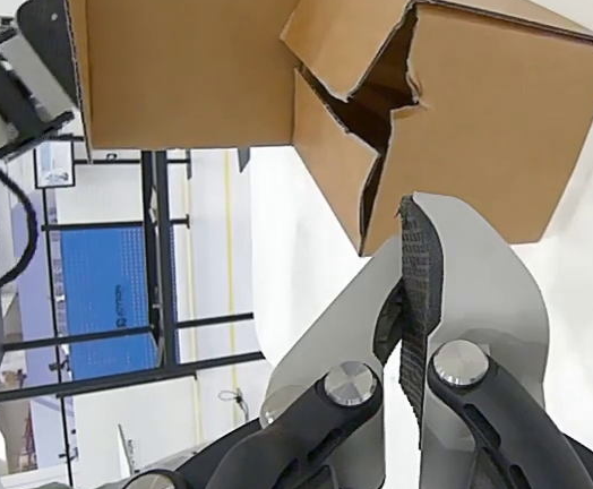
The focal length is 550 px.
In camera coordinates, the spot at (553, 406) has a depth of 21cm.
Straight-line distance, the spot at (484, 185) to the spot at (151, 285): 149cm.
Looking at the spot at (151, 285) and the spot at (119, 269), what sits nearer the lens is the spot at (151, 285).
From the lens, the spot at (484, 185) is about 18cm away.
Seen from the camera, the spot at (101, 245) lies further off than the spot at (553, 103) by about 379cm.
The spot at (483, 350) sits 8cm from the camera.
